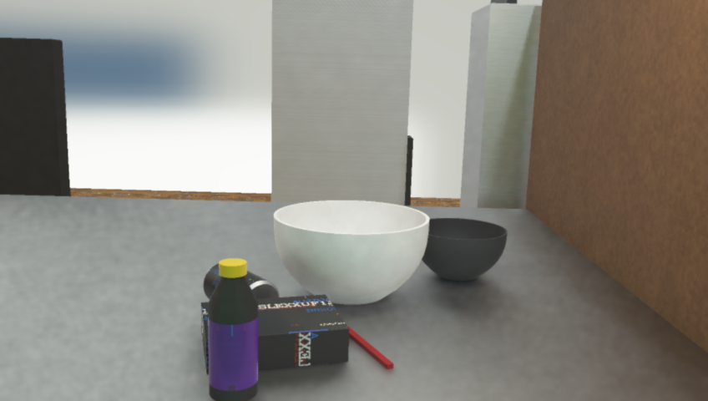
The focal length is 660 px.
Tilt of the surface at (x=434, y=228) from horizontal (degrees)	83
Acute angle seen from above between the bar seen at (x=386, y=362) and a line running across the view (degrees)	64
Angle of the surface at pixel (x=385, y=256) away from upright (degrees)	7
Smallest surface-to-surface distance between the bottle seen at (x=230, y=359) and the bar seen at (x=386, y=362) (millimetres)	163
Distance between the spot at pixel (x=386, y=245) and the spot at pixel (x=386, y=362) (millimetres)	199
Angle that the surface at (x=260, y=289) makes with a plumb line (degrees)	1
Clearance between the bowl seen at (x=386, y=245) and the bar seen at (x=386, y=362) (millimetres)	43
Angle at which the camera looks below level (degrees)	11
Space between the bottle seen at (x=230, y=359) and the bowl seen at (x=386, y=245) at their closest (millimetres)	227
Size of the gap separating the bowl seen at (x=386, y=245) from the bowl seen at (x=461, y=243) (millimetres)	18
